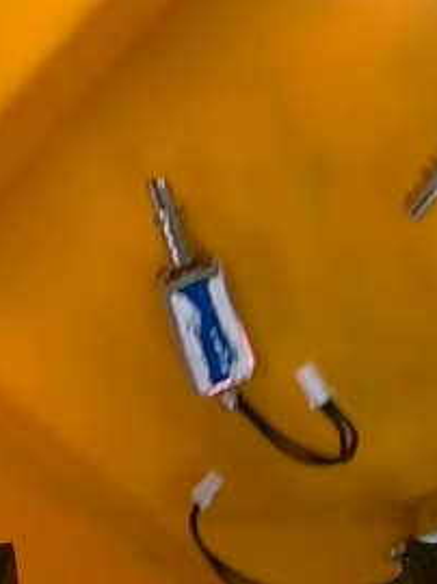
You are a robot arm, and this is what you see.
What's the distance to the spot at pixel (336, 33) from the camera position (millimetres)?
186 mm.

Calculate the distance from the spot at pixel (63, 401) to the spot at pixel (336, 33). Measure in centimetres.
11.7 cm.

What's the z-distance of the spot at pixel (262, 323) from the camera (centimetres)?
21.7 cm.

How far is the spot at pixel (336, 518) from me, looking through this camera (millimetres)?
238 mm.

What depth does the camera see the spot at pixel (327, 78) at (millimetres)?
190 mm.

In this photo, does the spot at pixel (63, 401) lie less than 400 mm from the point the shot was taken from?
Yes.

